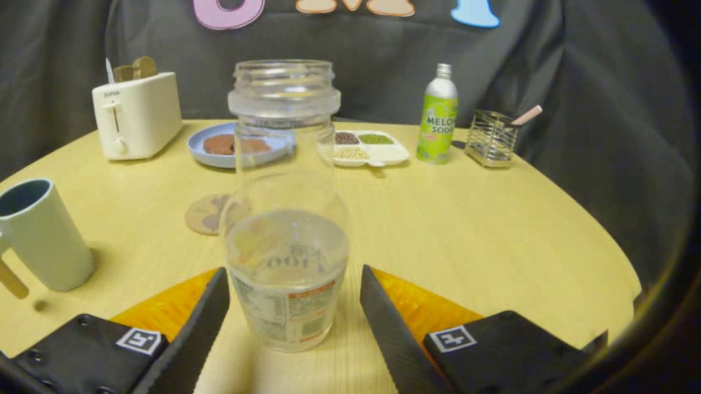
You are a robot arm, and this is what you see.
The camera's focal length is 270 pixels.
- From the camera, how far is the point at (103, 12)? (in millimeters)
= 416
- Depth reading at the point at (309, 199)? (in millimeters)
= 105
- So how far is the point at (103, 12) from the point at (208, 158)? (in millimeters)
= 904
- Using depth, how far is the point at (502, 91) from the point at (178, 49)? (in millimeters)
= 1008
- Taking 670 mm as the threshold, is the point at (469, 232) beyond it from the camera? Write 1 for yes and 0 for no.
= 0
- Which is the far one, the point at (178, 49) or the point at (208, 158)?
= point at (178, 49)
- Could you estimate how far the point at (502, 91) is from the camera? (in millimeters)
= 665
